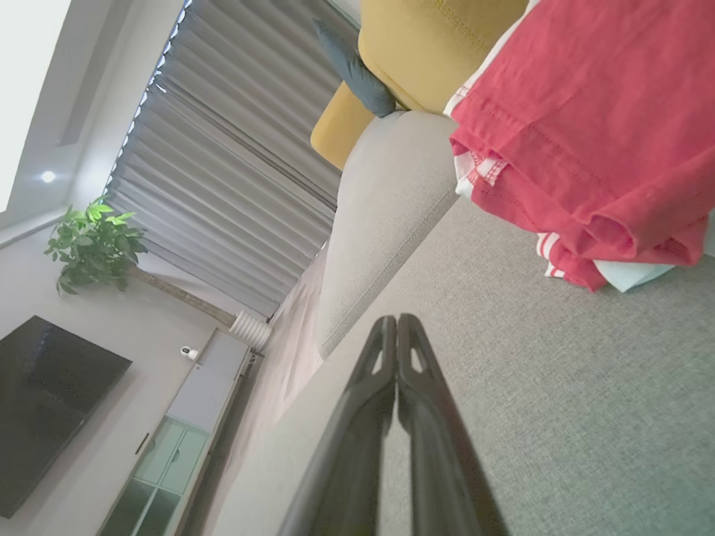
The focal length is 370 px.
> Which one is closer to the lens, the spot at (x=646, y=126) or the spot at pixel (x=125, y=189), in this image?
the spot at (x=646, y=126)
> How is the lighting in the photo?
The room is brightly lit, with a slightly hazy, washed-out look.
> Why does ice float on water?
Ice floats because it is less dense than liquid water.
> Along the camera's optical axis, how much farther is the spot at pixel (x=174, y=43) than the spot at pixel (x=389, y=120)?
5.3 ft
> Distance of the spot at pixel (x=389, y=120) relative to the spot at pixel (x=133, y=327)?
8.9 ft
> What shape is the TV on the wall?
The TV is a flat rectangle.
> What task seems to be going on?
Handling or folding red cloth on a sofa
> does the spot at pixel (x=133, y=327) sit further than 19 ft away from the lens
nope
